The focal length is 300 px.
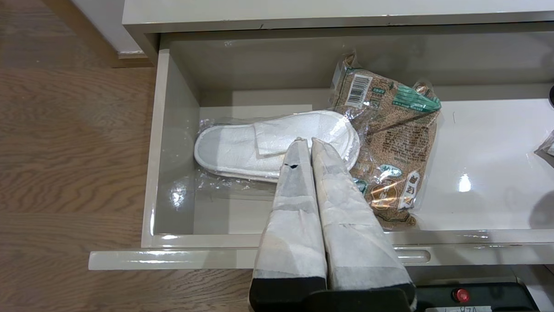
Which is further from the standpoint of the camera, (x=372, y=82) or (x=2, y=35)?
(x=2, y=35)

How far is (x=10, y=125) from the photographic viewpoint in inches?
40.65

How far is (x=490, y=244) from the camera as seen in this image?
1.136 ft

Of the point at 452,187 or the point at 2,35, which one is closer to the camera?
the point at 452,187

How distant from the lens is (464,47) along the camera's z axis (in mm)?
436

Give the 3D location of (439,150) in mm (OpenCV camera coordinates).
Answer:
(296, -9, 537)

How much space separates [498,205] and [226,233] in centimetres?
47.3

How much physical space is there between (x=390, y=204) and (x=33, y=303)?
1.05m

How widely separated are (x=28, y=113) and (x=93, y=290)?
652 millimetres

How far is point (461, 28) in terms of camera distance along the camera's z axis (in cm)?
39.8

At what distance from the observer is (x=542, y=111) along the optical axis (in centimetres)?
54.6

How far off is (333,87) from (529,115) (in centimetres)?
38.3

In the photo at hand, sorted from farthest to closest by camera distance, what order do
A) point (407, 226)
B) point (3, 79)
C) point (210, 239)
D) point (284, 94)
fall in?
point (3, 79), point (284, 94), point (407, 226), point (210, 239)

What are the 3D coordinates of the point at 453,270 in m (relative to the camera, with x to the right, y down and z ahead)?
(0.374, 0.244, 0.615)

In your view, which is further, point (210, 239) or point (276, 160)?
point (276, 160)

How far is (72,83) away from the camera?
1.07m

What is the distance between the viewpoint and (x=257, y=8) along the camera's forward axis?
379 mm

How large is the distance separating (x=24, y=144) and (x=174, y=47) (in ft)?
3.02

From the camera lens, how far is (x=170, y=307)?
85.3 centimetres

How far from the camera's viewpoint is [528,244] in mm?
345

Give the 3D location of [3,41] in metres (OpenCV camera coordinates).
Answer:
(-1.020, -0.429, 1.134)

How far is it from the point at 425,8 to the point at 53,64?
1241 mm

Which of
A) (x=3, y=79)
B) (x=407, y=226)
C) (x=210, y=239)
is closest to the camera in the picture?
(x=210, y=239)
